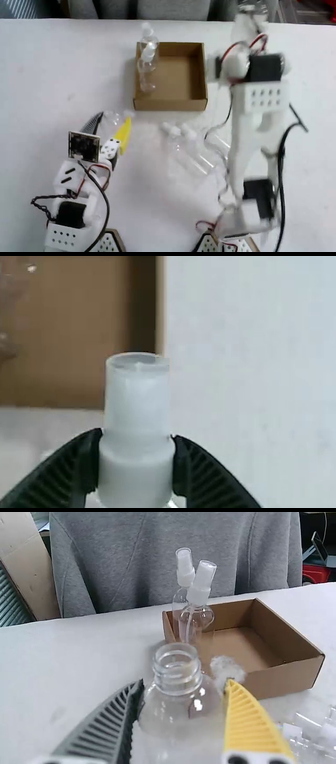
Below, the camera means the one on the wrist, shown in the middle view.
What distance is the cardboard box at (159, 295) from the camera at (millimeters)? Its depth is about 283 mm.
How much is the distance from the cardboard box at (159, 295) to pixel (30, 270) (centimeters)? Just about 12.4 cm.
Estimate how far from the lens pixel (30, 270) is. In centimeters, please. Depth: 33.1 cm.
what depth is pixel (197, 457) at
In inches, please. The camera is 4.9 in from pixel (197, 457).
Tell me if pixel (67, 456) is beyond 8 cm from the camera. Yep.
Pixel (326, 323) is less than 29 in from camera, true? Yep.
